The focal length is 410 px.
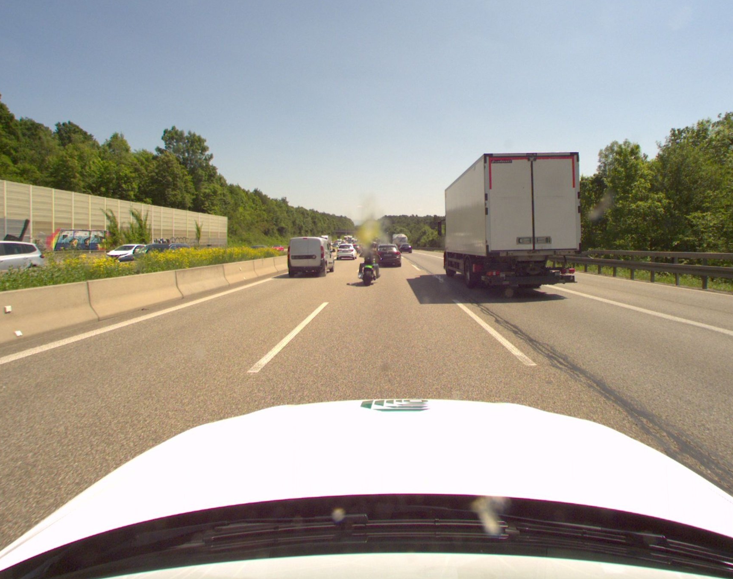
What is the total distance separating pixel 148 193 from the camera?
187 ft

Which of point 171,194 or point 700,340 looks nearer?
point 700,340

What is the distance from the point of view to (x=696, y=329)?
6.78m

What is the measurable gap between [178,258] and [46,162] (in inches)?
1826

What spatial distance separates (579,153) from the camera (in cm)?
1019

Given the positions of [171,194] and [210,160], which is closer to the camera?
[171,194]

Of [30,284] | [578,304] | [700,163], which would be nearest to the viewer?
[30,284]

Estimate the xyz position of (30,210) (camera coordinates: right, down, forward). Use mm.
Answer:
(-24417, -5800, 31146)

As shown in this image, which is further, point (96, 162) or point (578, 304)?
point (96, 162)

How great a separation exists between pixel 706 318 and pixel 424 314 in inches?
214

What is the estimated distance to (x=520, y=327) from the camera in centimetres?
740

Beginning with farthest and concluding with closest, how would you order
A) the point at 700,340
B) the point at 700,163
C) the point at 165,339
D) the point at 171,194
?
the point at 171,194 > the point at 700,163 > the point at 165,339 > the point at 700,340

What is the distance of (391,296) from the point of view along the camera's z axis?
12264 mm

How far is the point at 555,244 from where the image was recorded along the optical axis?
10.5 meters

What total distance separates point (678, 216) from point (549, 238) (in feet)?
68.5

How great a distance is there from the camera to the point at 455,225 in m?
15.6

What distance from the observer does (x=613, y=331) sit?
6869 mm

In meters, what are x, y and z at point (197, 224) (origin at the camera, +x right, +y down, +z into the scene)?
(-23.70, -9.26, 59.39)

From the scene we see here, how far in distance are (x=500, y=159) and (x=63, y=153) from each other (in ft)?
178

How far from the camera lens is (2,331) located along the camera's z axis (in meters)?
6.92

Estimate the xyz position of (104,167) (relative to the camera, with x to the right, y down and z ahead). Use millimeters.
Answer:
(-32782, -15247, 52471)

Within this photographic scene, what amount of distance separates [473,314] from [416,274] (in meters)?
11.4

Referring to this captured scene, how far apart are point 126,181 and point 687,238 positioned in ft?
195
